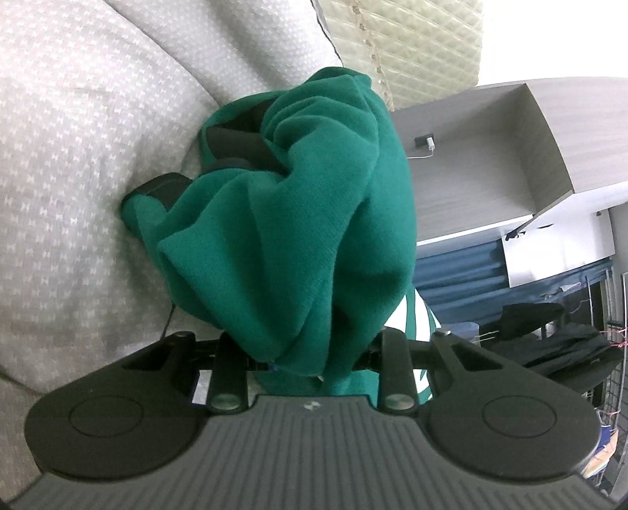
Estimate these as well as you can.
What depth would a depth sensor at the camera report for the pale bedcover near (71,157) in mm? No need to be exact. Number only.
80
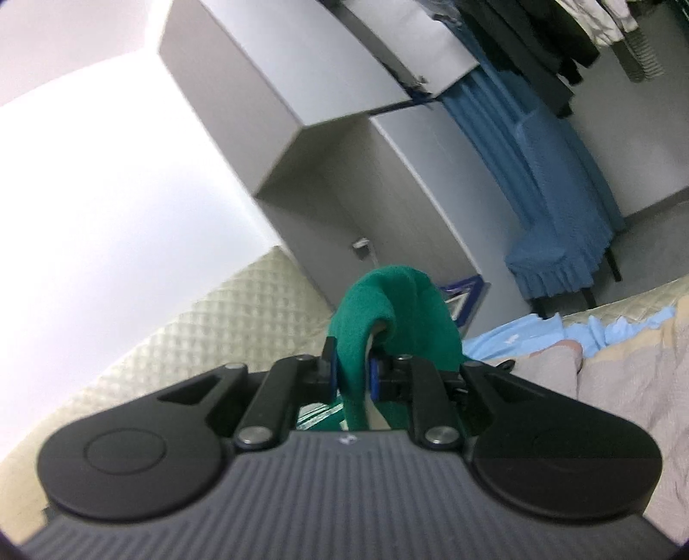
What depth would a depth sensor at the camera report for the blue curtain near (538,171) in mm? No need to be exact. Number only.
973
